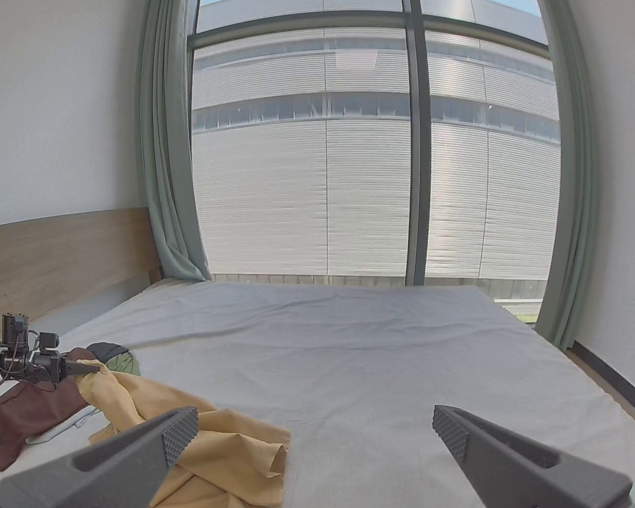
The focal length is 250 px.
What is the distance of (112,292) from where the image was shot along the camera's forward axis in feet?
3.648

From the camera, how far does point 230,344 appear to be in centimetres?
78.1

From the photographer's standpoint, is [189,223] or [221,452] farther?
[189,223]

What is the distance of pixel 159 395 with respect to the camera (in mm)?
391

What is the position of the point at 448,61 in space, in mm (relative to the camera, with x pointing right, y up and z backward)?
(772, 1158, -1226)

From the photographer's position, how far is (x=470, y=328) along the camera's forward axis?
33.64 inches

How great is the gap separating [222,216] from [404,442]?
1.467 metres

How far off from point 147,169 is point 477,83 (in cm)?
200.2

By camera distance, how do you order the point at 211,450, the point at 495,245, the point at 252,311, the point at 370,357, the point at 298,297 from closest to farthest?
the point at 211,450
the point at 370,357
the point at 252,311
the point at 298,297
the point at 495,245

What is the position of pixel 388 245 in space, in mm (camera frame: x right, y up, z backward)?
(424, 53, -1507)

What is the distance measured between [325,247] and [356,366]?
93.1 cm

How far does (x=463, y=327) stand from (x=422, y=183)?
2.636 feet

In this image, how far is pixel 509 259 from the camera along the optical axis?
4.377 ft

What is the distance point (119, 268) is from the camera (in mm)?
1175

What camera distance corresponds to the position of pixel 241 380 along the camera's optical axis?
23.61 inches

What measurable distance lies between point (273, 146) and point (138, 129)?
0.895 meters

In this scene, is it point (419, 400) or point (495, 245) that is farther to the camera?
point (495, 245)

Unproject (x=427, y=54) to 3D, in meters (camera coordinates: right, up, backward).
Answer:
(0.616, 1.146, -1.188)

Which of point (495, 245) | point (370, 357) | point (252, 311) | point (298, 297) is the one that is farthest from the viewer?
point (495, 245)

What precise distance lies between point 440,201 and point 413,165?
25.4 cm

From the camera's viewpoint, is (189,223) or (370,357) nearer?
(370,357)

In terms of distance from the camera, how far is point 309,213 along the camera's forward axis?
1494 millimetres

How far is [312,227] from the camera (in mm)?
1506
